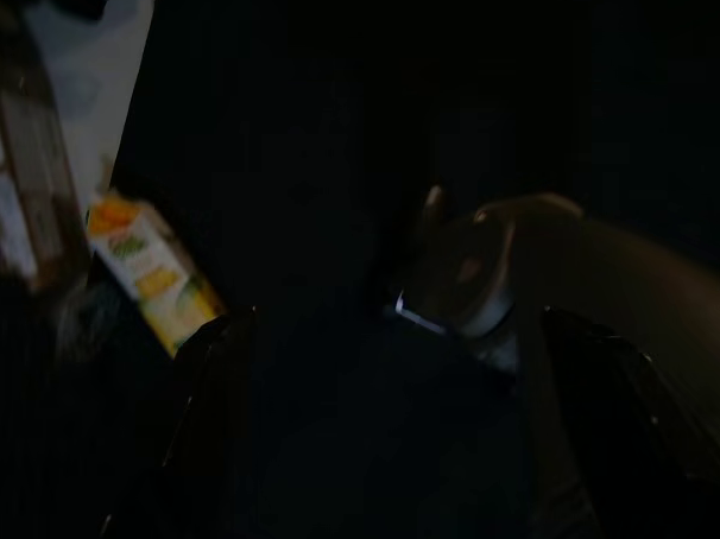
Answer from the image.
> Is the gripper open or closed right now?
It's open.
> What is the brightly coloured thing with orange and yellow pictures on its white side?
A carton, probably of juice.
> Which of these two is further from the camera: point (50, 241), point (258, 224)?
Point (258, 224).
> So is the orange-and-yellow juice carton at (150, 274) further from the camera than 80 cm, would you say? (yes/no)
No.
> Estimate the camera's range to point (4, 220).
45.6 cm.
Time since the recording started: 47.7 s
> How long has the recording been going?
It has been going for 47.7 seconds.
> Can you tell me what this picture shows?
A very dim view past two dark gripper fingers shows a white, yellow and orange carton on the left, a brownish object with a pale label beside it, and a shadowy brownish-grey shape on the right, all against a dark surface.
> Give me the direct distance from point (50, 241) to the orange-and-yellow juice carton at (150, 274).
10.4 cm.
